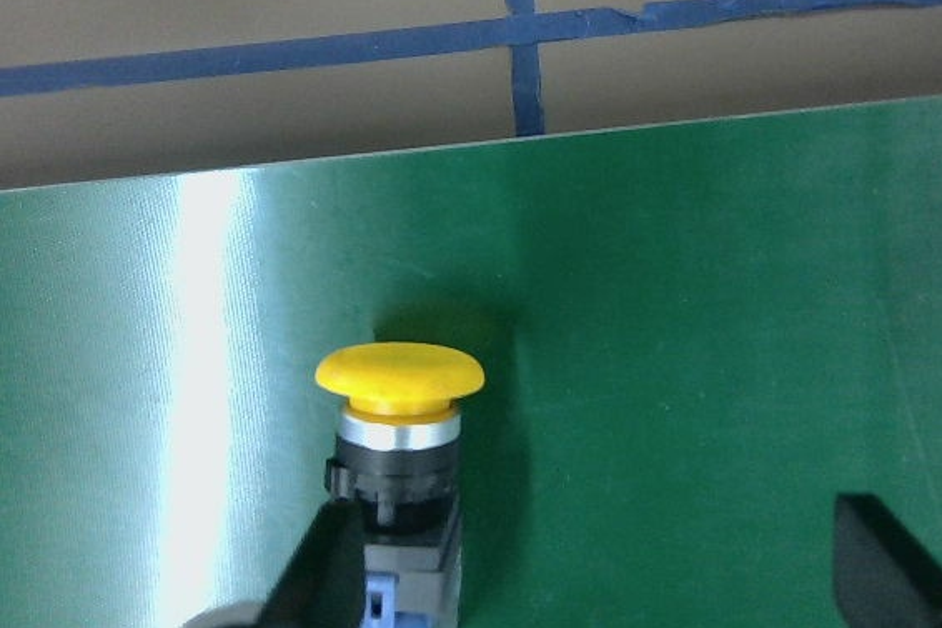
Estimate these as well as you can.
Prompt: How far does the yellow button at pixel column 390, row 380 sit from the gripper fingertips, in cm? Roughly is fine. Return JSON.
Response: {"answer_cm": 6}

